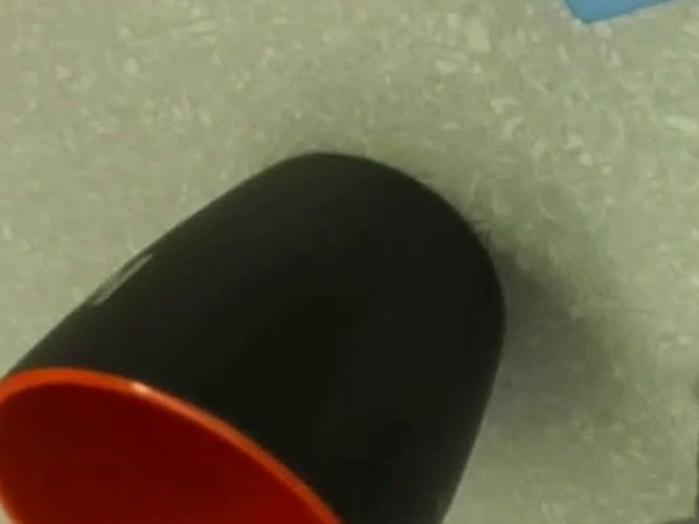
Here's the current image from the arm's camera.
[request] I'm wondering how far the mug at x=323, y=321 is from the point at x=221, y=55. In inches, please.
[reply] ~3.1 inches
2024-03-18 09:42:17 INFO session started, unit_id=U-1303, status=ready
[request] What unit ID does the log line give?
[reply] U-1303
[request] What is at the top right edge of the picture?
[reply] Part of a flat blue object
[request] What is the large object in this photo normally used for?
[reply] Holding drinks
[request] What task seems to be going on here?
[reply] The robot or gripper seems to be approaching the object in front of it, perhaps to pick it up.
